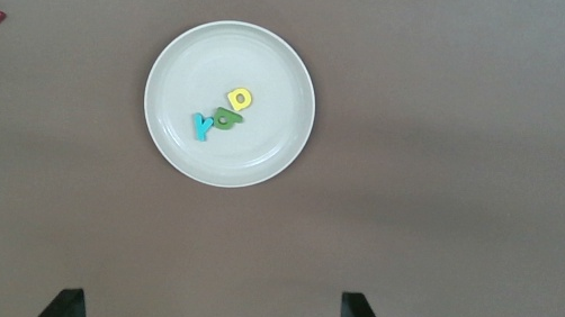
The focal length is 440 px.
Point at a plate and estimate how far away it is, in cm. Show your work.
Position in the image: (216, 57)
Opposite edges: (144, 104), (314, 104)
Size in the image = 314 - 144 = 170 px
Actual size: about 19.8 cm
Depth = focal length * actual size / size in the image = 440 * 19.8 / 170 = 51.2 cm
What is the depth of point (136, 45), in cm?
51.1
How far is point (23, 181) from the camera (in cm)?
56.8
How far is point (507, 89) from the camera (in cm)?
51.7
